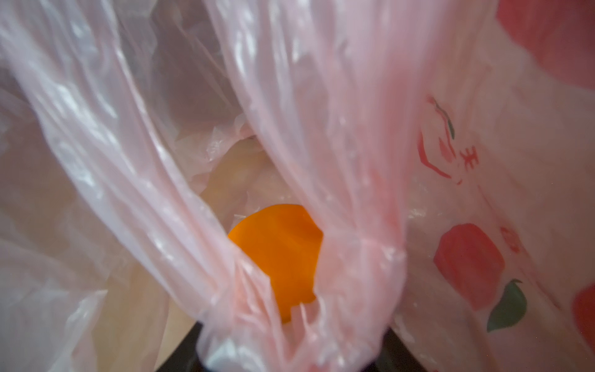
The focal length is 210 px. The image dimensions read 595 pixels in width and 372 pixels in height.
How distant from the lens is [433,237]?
178 millimetres

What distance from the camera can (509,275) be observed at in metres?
0.152

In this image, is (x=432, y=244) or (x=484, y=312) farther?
(x=432, y=244)

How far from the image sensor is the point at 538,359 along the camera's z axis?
127mm

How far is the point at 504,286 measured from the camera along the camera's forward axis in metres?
0.149

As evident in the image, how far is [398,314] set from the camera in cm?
15.7

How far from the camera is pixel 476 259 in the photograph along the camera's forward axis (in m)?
0.162

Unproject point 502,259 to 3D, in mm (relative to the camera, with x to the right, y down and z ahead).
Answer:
(161, 56, 158)

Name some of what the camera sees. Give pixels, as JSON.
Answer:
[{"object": "orange", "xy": [277, 254]}]

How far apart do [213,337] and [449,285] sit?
0.174 metres

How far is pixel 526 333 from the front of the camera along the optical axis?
134mm

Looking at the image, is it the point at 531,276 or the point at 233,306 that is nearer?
the point at 233,306

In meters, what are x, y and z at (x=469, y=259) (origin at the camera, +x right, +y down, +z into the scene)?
(0.140, 0.058, 0.164)

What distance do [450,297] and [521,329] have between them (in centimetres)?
3.8

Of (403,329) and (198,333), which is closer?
(198,333)

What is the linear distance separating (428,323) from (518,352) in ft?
0.159

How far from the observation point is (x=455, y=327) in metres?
0.144

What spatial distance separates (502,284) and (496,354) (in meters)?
0.044
